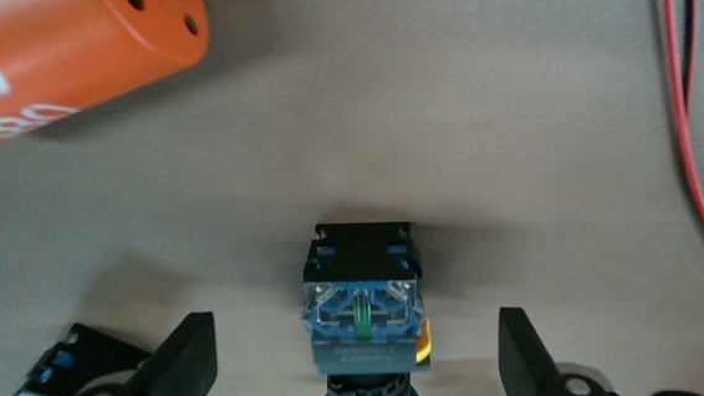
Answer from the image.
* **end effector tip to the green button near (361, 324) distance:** 0.9 inches
